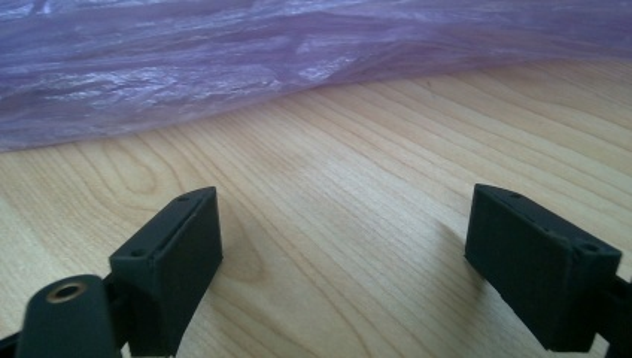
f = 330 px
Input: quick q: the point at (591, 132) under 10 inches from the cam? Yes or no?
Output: Yes.
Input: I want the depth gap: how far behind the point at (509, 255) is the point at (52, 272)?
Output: About 1.0 inches.
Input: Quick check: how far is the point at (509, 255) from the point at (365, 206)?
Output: About 1.8 inches.
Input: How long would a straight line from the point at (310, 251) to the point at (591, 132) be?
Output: About 4.7 inches.
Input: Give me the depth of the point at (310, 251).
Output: About 4.0 inches.
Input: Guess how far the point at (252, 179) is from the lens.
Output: About 4.5 inches.
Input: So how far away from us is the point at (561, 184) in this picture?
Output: About 4.5 inches.
